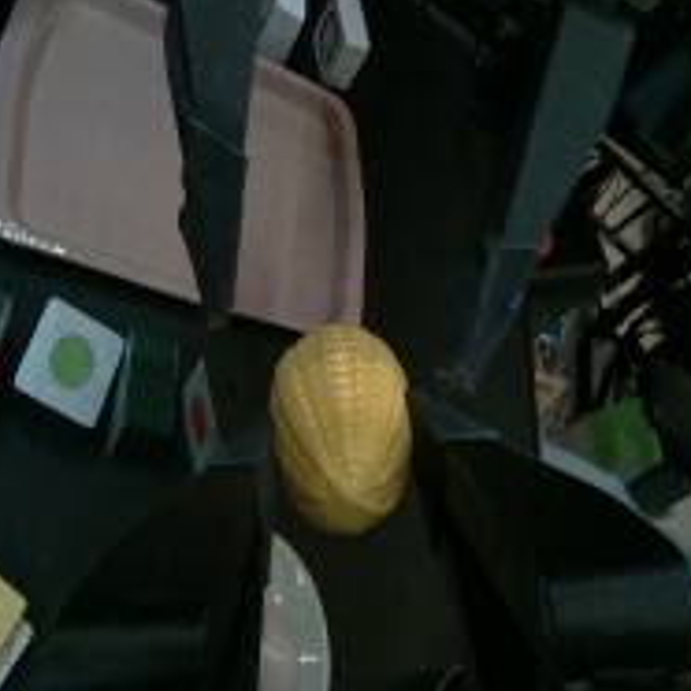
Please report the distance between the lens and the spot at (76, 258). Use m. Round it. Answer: 0.28 meters.
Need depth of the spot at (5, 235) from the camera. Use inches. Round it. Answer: 11 inches.
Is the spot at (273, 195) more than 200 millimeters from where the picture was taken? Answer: Yes.
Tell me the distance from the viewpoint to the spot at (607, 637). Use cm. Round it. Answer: 7 centimeters.
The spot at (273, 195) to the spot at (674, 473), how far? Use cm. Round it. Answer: 71 centimeters.
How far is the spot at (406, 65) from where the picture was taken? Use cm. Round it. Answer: 48 centimeters.
